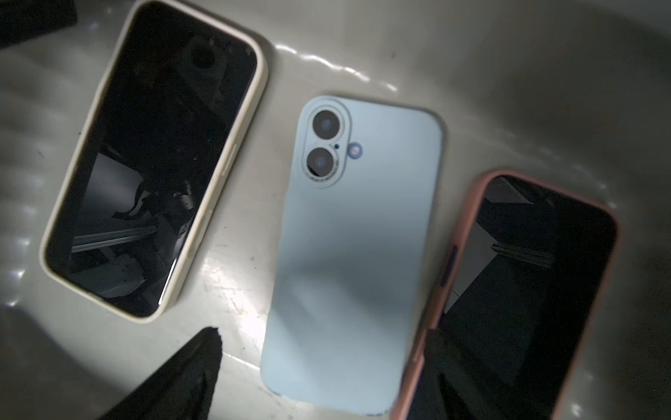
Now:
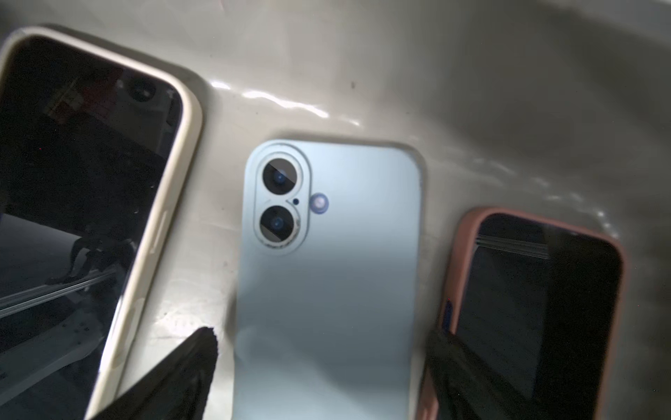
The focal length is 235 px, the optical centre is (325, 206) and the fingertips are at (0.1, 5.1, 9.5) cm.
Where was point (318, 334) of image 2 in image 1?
[343, 256]
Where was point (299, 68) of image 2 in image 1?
[351, 37]
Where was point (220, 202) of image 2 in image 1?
[274, 145]
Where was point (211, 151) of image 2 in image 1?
[271, 103]
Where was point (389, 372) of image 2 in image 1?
[397, 303]
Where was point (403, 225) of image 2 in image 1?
[422, 175]
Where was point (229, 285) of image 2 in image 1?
[275, 212]
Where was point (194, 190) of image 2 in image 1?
[255, 134]
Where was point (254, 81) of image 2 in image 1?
[313, 45]
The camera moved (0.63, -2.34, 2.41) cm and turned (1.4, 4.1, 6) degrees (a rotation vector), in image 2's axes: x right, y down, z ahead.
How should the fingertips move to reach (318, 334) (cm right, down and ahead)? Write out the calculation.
In image 1: (343, 256)
Lens distortion: small
Without the rotation = (343, 256) rotated by (-1.4, -4.1, -6) degrees = (332, 261)
Disparity in y = 261 - 334 = -73 px
Pixels from centre = 261 - 206 = 55 px
Depth = (focal length × move down - pixels from centre × move ahead) / disparity = (235 × (-2.34) - 55 × 2.41) / (-73) = (-549.9 - 132.55) / (-73) = -682.45 / (-73) = 9.3 cm
Right of the camera ≈ -0.3 cm
Down from the camera ≈ 4.8 cm
Offset = (right, down, depth) - fingertips = (-0.3, 4.8, 9.3) - (0.1, 5.1, 9.5) = (-0.4, -0.3, -0.2) cm
Would the fingertips close on that exact spot? yes
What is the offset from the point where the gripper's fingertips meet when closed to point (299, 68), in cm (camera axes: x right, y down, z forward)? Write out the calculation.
In image 1: (351, 37)
Lens distortion: small, but non-square pixels can throw off triangulation
Depth by eye ≈ 8.3 cm
Right of the camera ≈ -0.9 cm
Down from the camera ≈ -4.5 cm
Offset = (right, down, depth) - fingertips = (-0.9, -4.5, 8.3) - (0.1, 5.1, 9.5) = (-1.0, -9.6, -1.2) cm
Would the fingertips close on that exact spot? no
